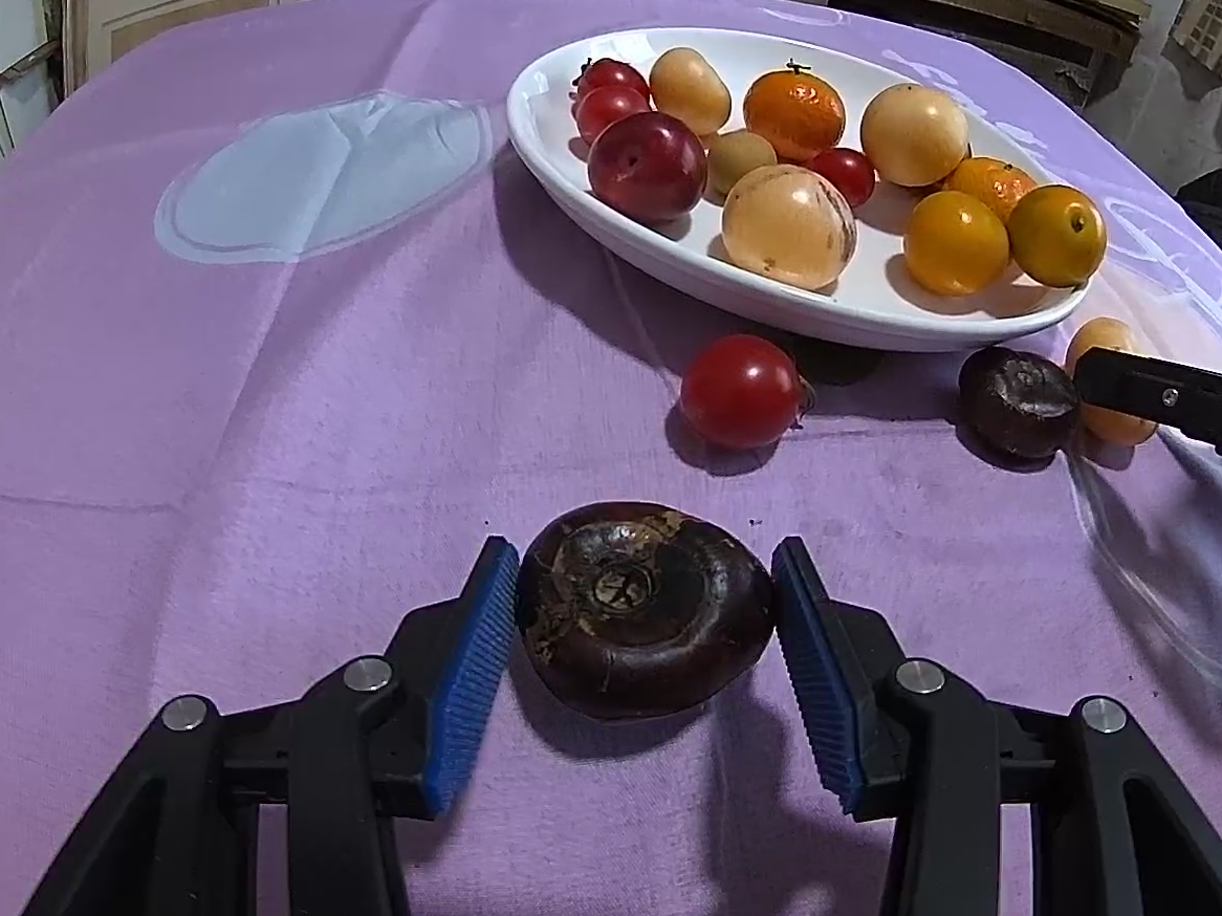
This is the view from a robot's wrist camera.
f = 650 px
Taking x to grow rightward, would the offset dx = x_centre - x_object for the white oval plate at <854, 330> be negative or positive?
negative
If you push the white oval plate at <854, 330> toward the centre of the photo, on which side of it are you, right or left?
right
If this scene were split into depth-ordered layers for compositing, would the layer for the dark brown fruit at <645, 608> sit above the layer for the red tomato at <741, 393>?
yes
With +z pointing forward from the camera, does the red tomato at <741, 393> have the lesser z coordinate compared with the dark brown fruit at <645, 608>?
no
